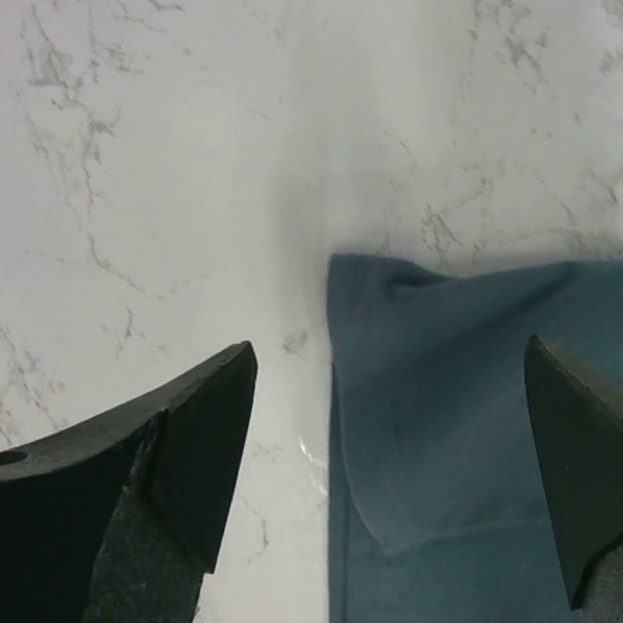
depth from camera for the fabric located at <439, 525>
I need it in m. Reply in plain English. About 0.236 meters from the camera.
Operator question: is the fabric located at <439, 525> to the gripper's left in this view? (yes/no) no
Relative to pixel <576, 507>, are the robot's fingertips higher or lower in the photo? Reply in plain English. In the photo, the robot's fingertips appear higher than pixel <576, 507>.
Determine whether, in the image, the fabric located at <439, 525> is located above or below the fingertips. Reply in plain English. The fabric located at <439, 525> appears below the fingertips in the image.
